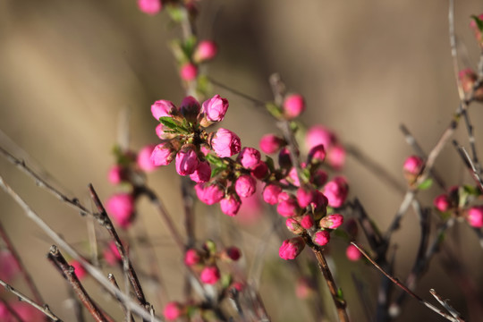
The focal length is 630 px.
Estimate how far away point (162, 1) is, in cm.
27.2
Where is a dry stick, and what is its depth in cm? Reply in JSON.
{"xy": [119, 248], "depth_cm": 18.7}
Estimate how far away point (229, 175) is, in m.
0.20
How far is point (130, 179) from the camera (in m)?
0.27
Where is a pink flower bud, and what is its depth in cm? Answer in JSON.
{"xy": [121, 208], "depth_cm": 25.8}
